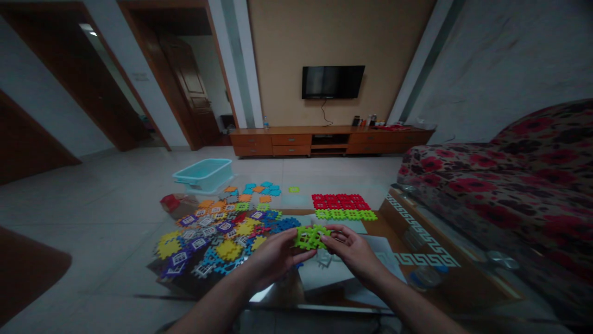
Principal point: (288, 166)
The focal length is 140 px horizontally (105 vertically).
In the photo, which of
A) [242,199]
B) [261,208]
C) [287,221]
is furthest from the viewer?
[242,199]

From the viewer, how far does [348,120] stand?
2.087 m

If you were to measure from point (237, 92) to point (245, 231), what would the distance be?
202.2cm

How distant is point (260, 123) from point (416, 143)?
6.887 ft

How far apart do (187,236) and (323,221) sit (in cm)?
46.4

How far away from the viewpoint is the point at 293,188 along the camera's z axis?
72.3 centimetres

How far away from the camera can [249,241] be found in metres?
0.450

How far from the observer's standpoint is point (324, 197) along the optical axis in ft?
2.126

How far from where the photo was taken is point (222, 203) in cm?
62.7

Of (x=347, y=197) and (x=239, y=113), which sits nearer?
(x=347, y=197)

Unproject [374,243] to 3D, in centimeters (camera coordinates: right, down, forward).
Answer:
(42.8, 51.0, 71.5)

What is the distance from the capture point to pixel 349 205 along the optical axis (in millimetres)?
591

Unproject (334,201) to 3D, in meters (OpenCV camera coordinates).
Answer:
(0.197, 0.198, 0.619)

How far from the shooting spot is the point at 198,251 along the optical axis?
0.429 meters

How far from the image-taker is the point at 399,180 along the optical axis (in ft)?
4.126

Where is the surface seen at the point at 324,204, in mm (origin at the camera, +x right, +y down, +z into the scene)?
(148, 211, 597)

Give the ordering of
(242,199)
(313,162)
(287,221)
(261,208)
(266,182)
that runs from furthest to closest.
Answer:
(313,162) > (266,182) > (242,199) > (261,208) > (287,221)

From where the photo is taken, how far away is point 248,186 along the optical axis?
75.0cm

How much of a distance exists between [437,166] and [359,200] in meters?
0.735

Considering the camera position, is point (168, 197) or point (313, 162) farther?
point (313, 162)

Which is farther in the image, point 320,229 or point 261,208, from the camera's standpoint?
point 261,208

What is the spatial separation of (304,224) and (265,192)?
25.9 centimetres

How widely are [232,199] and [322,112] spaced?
1896mm
